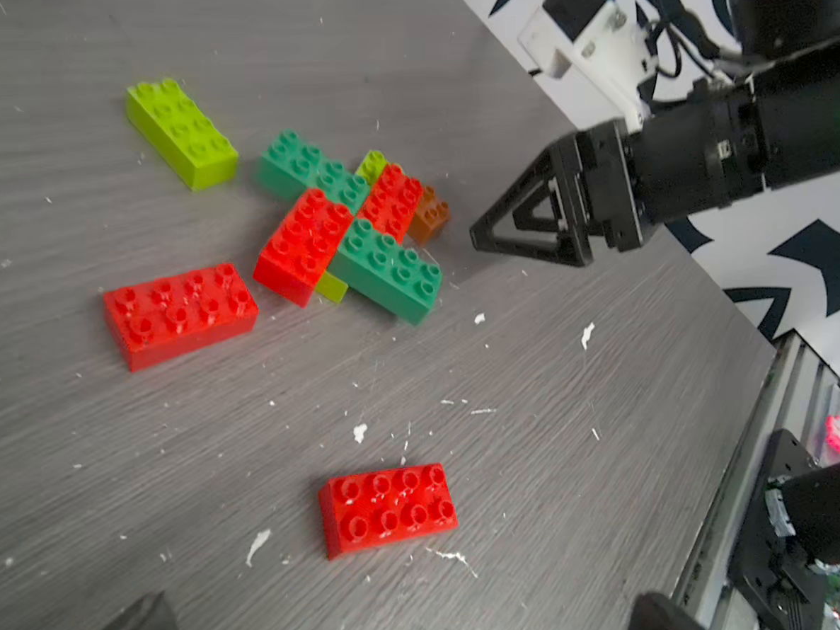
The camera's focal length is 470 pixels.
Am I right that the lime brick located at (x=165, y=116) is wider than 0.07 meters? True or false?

False

